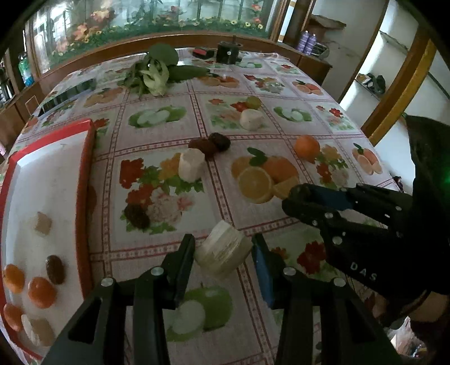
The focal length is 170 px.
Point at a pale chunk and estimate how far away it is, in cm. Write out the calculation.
Location: (225, 254)
Opposite edges: (205, 272), (240, 230)
Size in pixels = sqrt((240 - 205)^2 + (272 - 230)^2) = 55 px
Actual size ≈ 3.4 cm
Distance = focal length * actual size / size in pixels = 170 * 3.4 / 55 = 10.5 cm
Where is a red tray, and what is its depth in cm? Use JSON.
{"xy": [84, 180], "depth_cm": 13.4}
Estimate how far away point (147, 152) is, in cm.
18.4
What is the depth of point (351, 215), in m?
0.188
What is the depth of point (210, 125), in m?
0.221
